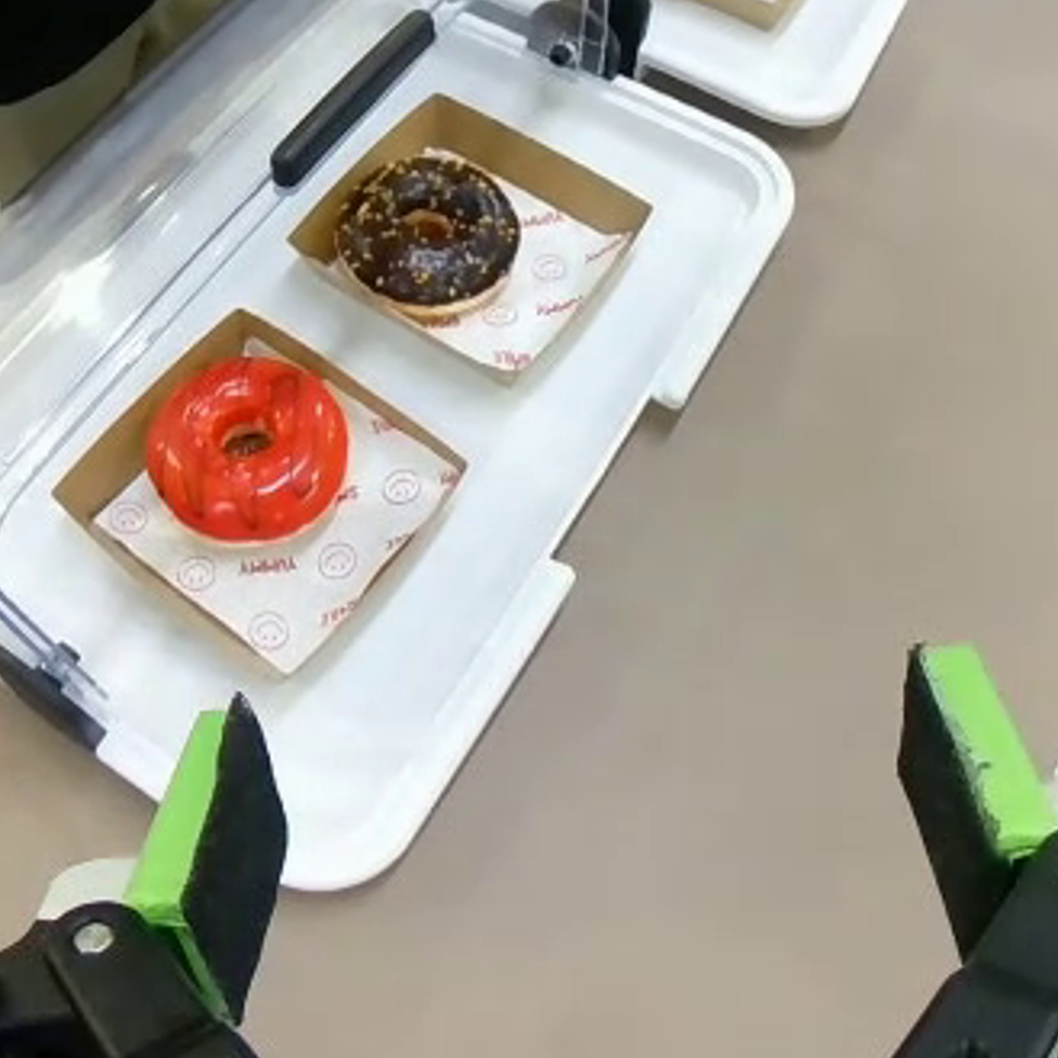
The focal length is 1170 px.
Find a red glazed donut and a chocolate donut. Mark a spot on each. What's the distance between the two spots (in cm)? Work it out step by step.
Red glazed donut: pixel (249, 438), depth ≈ 51.8 cm
Chocolate donut: pixel (429, 229), depth ≈ 58.7 cm
Offset across the image ≈ 12.8 cm
Depth offset = 58.7 − 51.8 = 6.9 cm
Straight-line distance = √(offset across the image² + depth offset²) = √(12.8² + 6.9²) = 14.5 cm
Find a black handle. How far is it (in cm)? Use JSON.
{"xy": [406, 40], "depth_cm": 42.0}
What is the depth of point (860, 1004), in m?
0.425
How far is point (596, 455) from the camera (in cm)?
53.9
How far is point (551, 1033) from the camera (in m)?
0.419
